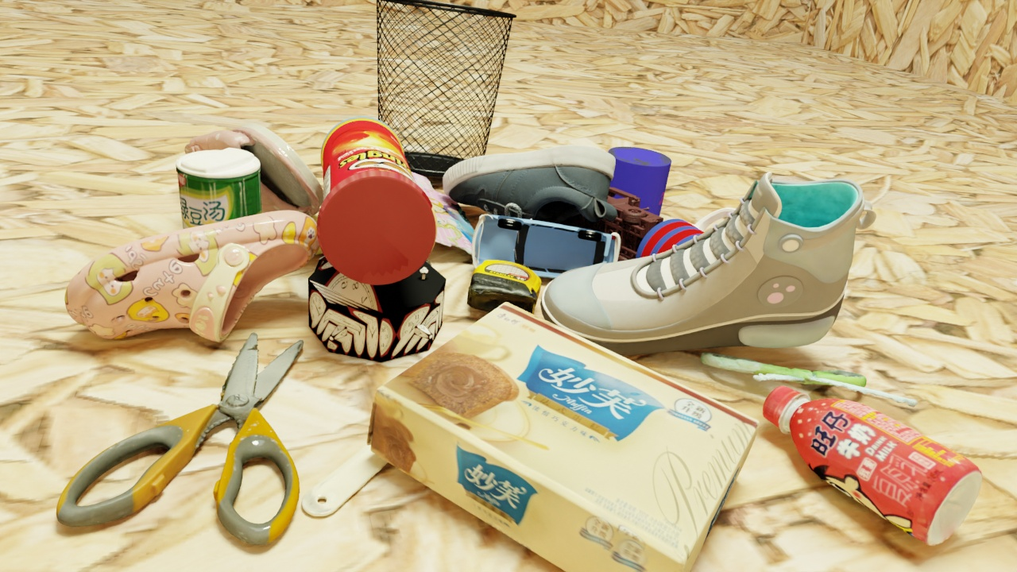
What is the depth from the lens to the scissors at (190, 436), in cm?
48.7
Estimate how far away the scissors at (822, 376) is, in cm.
58.3
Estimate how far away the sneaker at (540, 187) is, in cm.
81.5
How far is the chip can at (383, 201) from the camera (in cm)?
61.9
